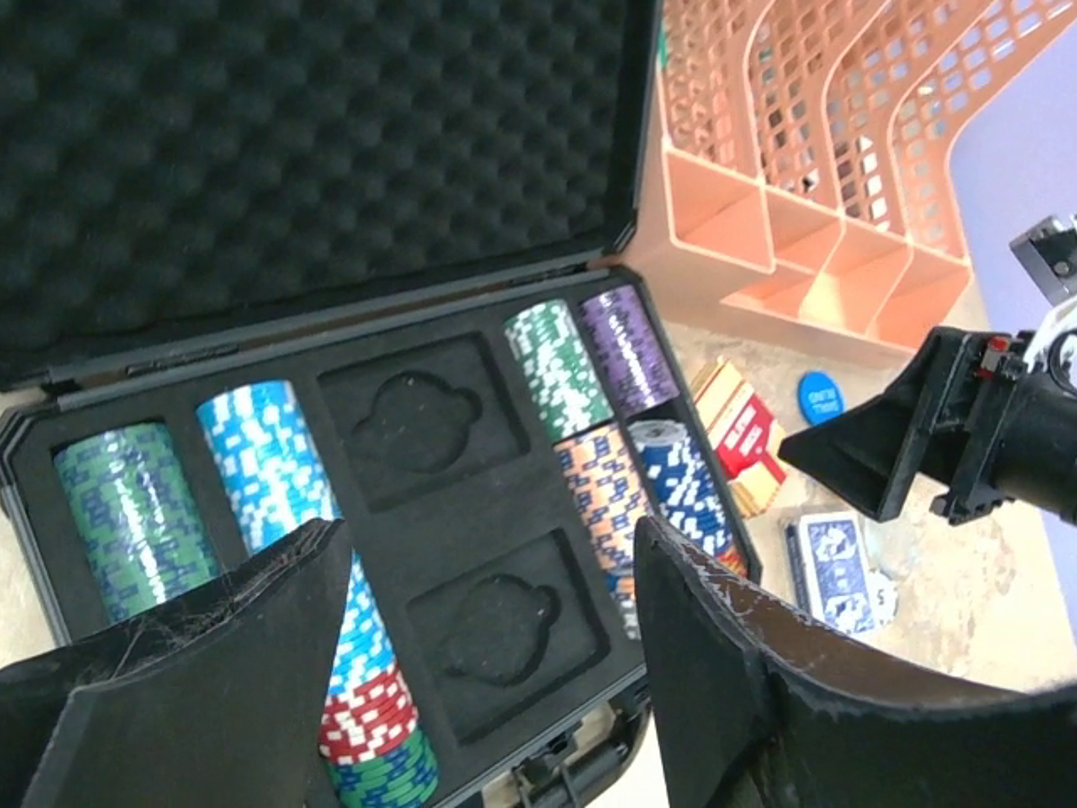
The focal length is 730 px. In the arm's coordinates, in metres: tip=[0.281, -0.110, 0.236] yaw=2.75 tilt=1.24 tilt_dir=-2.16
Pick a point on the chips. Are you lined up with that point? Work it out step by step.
Chips: pixel (265, 446)
Going straight down, the gripper lands at: (288, 603)
Error right in the picture: about -0.021 m
Error up in the picture: about 0.058 m
Picture right, in the arm's axes = (cos(yaw), sin(yaw)) = (cos(2.75), sin(2.75)) = (-0.924, 0.382)
Picture up, in the arm's axes = (-sin(yaw), cos(yaw)) = (-0.382, -0.924)
Move = error right * picture right + error up * picture up = -0.021 * (-0.924, 0.382) + 0.058 * (-0.382, -0.924) = (-0.003, -0.062) m
Goal = tip + move = (0.281, -0.110) + (-0.003, -0.062) = (0.278, -0.172) m
Distance to move = sqrt((-0.003)^2 + (-0.062)^2) = 0.062 m
Lined up (within 0.02 m)? 0.062 >= 0.02, so no
